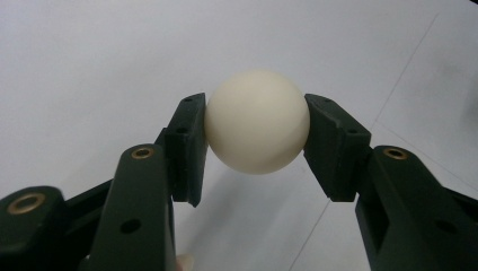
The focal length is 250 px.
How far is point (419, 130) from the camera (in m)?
0.19
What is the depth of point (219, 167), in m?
0.15
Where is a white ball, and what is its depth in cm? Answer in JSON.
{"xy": [257, 120], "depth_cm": 8.5}
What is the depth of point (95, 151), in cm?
14.7
